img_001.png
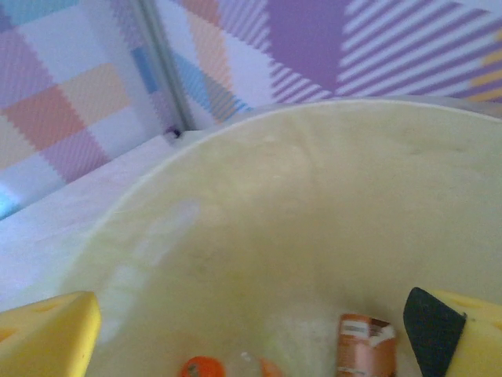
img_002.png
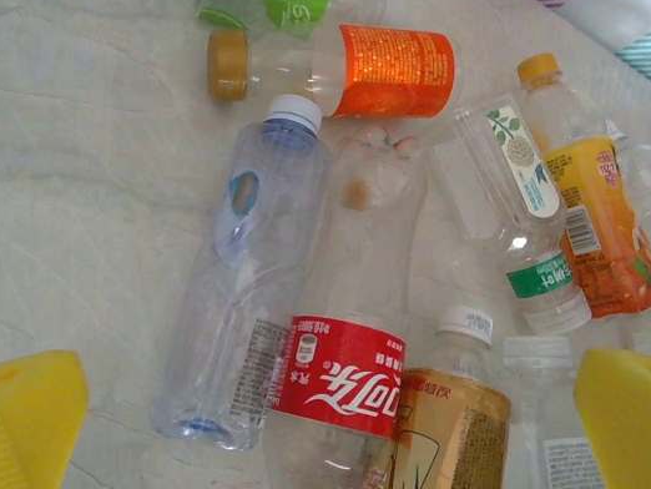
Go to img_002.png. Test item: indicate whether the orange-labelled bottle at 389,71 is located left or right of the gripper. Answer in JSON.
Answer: {"estimate": "right"}
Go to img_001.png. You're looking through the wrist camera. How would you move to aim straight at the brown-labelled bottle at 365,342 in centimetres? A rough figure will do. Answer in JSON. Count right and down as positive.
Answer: {"right_cm": 11, "down_cm": 20}
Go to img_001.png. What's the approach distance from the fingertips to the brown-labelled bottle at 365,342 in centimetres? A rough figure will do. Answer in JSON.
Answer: {"estimate_cm": 14}
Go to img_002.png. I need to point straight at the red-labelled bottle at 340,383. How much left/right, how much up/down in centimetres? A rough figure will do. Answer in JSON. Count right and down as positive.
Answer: {"right_cm": 1, "down_cm": 10}
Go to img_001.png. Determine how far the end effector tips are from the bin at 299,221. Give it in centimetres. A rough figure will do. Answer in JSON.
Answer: {"estimate_cm": 15}
